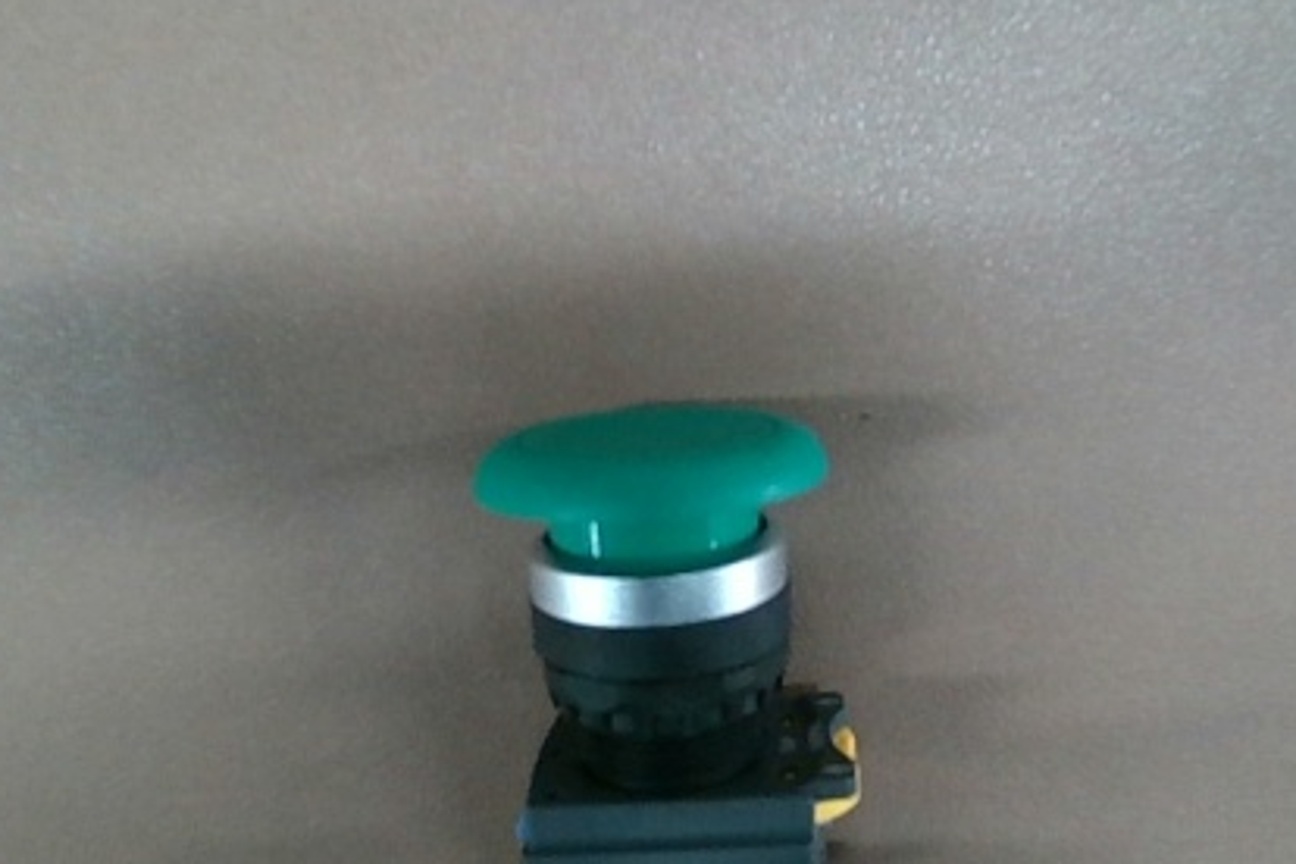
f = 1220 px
[request] Tell me how long the green button is, end to end. In mm, please. No need to be exact. Digits only.
[reply] 37
